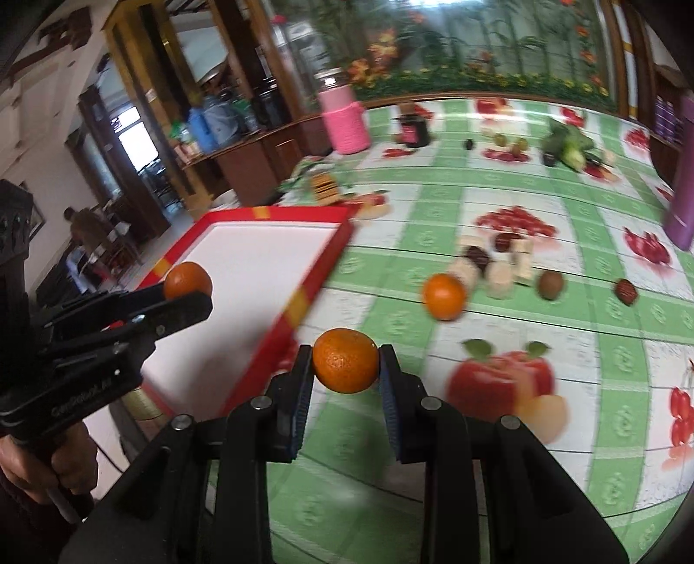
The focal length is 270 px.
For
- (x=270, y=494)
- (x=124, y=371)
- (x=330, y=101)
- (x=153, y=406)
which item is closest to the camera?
(x=124, y=371)

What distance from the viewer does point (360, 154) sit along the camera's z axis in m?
0.49

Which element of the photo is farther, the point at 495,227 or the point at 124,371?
the point at 495,227

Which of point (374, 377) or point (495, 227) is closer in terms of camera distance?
point (374, 377)

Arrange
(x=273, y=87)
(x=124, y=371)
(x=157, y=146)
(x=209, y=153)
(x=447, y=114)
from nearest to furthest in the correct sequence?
1. (x=124, y=371)
2. (x=447, y=114)
3. (x=273, y=87)
4. (x=209, y=153)
5. (x=157, y=146)

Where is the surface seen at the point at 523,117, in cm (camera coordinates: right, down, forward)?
(38.4, -36.1, 38.8)

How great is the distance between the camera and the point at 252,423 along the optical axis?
0.07 m

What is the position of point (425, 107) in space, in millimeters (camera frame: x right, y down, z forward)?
(190, -414, 498)

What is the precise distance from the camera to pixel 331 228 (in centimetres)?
30.5

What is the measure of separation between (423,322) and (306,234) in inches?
7.10

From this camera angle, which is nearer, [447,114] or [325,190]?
[325,190]

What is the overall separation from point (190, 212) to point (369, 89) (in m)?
1.87

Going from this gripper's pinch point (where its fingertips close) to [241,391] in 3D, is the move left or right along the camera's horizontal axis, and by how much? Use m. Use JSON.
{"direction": "left", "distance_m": 0.073}

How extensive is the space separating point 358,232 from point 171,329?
8.88 inches

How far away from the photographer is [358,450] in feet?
0.47

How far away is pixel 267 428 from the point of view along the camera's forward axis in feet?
0.23

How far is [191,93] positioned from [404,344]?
2.35 metres

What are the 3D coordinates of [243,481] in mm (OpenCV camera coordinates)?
(-23, 44, 46)

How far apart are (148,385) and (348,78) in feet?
4.71

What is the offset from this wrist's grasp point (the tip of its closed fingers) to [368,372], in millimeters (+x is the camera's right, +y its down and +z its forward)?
(9, -1, -23)

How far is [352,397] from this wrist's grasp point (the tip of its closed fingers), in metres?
0.06

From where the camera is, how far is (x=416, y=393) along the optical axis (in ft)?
0.27

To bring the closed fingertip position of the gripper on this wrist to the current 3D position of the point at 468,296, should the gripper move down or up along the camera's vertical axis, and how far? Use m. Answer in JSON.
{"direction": "up", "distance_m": 0.029}

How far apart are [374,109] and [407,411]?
2.241 ft

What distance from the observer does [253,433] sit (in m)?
0.06

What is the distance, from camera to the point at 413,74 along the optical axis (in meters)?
0.97

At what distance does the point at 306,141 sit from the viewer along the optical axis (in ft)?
4.48
